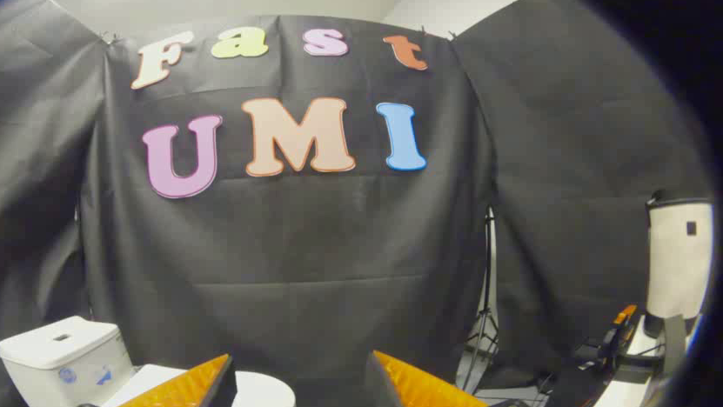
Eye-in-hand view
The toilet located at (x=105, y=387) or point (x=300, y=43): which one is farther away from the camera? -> point (x=300, y=43)
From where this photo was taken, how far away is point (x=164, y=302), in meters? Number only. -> 0.744
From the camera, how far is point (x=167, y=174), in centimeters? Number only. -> 79.9
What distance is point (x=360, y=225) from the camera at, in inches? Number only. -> 36.2
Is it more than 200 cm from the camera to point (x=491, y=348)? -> no
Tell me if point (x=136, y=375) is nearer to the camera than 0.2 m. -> no
